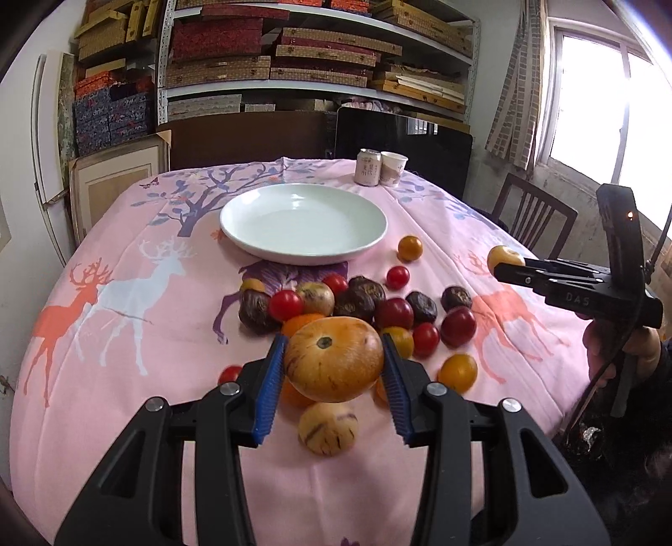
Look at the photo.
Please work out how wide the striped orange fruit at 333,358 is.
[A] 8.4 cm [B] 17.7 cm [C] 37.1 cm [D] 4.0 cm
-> D
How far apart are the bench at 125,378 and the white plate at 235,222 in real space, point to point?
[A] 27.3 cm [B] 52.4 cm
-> A
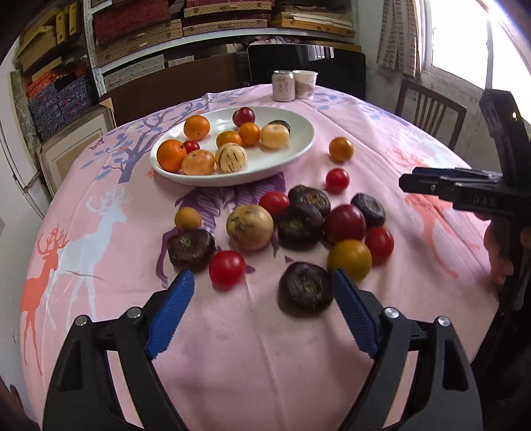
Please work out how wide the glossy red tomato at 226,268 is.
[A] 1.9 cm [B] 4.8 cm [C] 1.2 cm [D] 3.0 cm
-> D
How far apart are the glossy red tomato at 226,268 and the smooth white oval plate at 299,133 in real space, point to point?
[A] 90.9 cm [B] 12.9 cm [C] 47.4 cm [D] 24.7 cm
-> D
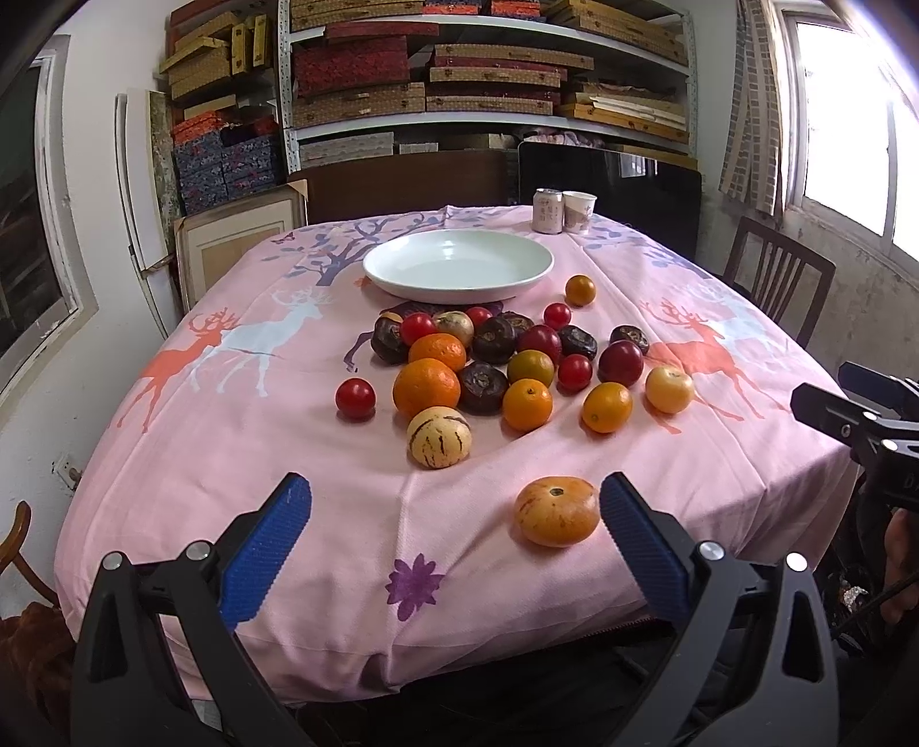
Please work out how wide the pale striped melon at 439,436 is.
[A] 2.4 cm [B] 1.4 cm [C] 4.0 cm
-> C
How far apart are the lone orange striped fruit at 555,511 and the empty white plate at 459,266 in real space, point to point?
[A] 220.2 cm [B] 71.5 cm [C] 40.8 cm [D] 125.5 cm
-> C
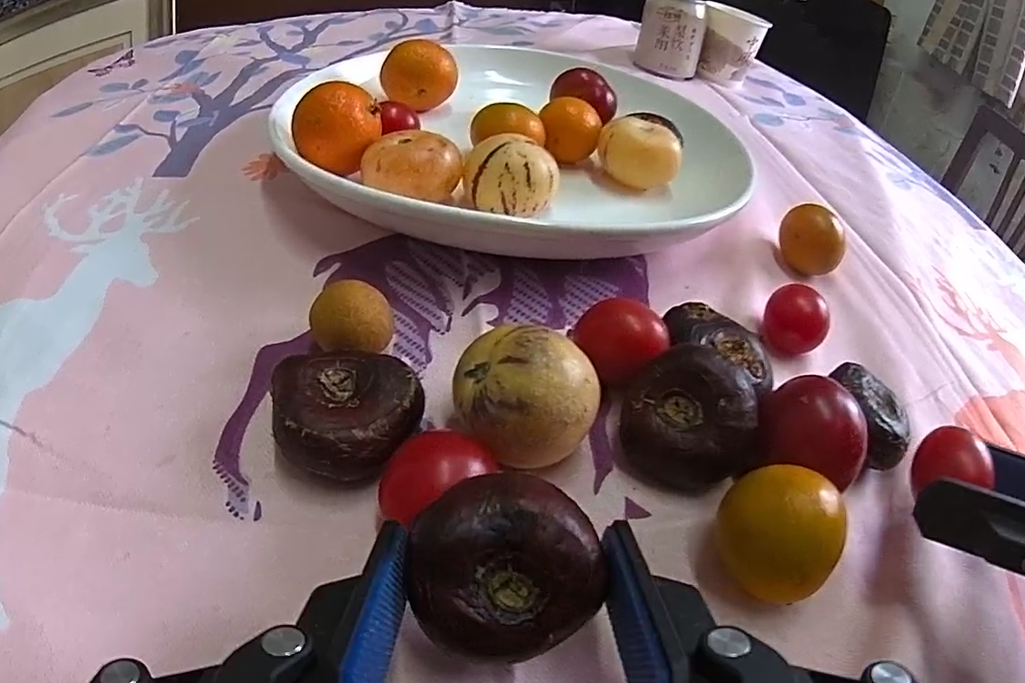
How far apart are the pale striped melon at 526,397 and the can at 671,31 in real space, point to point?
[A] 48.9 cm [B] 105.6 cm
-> A
